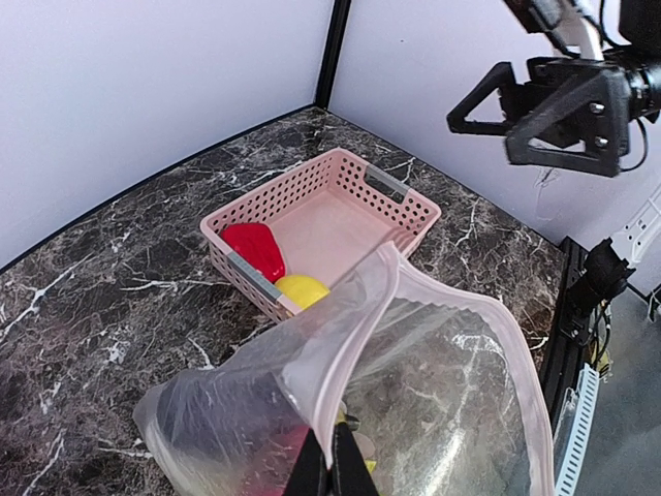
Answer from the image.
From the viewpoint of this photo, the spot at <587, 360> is 46.6 centimetres away.
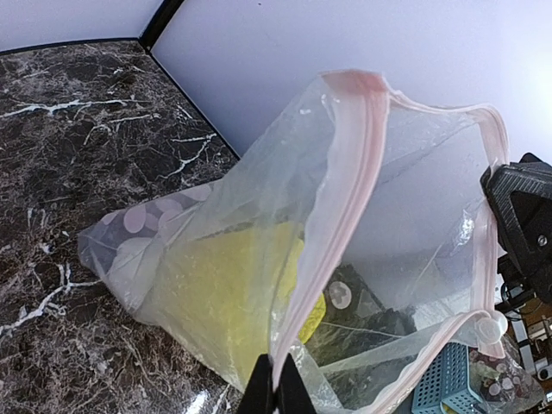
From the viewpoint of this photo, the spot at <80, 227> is 29.3 centimetres away.
